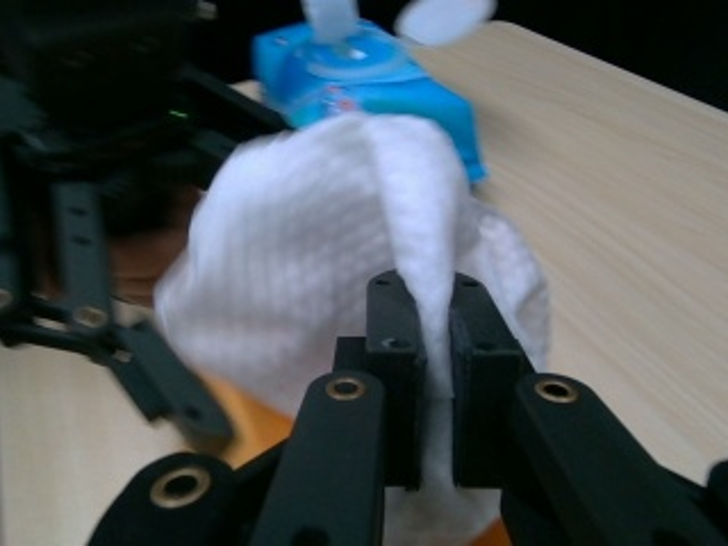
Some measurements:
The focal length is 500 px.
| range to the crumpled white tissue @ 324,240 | 11 cm |
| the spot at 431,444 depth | 8 cm |
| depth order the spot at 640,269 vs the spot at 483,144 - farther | The spot at 483,144 |
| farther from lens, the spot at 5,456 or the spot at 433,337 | The spot at 5,456 |
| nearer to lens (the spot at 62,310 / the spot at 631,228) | The spot at 62,310 |
